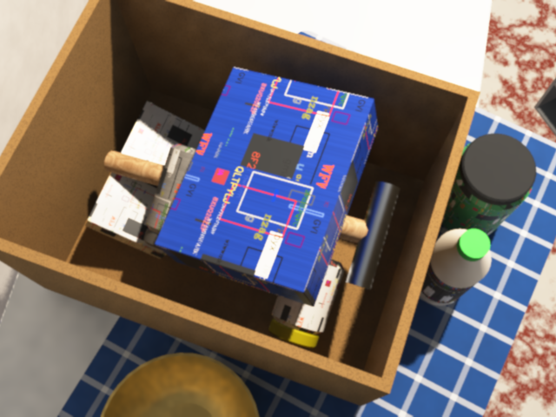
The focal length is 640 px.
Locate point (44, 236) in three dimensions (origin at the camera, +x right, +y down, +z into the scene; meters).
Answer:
(-0.256, 0.031, 0.718)

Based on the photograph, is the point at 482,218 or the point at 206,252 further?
the point at 482,218

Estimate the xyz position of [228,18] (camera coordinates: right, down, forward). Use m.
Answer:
(-0.049, -0.191, 0.650)

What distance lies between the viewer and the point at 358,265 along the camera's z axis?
25.81 inches

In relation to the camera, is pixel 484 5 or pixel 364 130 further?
pixel 484 5

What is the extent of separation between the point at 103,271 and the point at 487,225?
18.12 inches

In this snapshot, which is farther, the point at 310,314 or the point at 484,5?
the point at 484,5

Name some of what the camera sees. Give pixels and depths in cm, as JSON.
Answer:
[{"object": "jar", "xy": [489, 183], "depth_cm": 68.1}, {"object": "box", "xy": [271, 184], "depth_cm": 60.9}, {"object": "bottle", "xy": [456, 266], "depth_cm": 65.1}]

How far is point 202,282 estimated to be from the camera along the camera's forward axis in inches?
30.76

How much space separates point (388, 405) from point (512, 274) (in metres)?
0.22

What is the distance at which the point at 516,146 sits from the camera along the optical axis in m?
0.69

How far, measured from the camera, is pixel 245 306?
0.77 metres

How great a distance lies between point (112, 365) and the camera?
0.75 metres

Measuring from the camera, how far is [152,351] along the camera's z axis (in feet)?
2.49

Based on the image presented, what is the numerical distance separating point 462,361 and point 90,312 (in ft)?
1.45

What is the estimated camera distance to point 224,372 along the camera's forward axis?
2.314 feet

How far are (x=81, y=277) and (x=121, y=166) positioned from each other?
0.21 meters

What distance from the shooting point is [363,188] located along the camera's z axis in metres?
0.82
